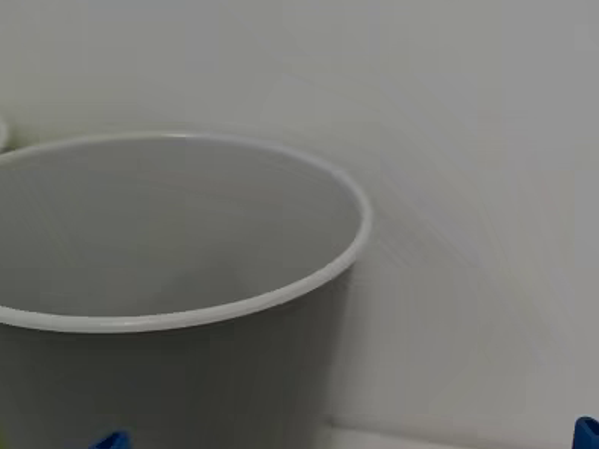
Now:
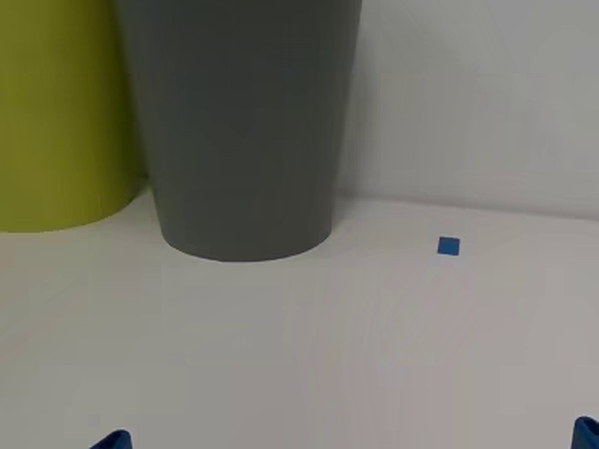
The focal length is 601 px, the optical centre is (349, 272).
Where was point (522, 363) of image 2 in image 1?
out of view
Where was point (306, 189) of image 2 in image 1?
out of view
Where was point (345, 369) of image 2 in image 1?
out of view
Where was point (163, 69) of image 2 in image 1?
[16, 429]
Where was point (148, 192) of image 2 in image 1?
hidden
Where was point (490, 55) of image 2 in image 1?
[531, 277]
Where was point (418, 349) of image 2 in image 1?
out of view
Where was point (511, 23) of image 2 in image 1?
[565, 241]
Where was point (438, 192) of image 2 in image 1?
[448, 423]
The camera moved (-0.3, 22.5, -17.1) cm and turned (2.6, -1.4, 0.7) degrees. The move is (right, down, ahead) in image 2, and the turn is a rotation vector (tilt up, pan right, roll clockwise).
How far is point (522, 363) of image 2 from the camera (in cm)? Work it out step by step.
Match in image 1: out of view, so can't triangulate
Estimated depth ≈ 38.3 cm
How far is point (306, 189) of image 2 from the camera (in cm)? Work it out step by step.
Match in image 1: out of view, so can't triangulate
Estimated depth ≈ 48.9 cm
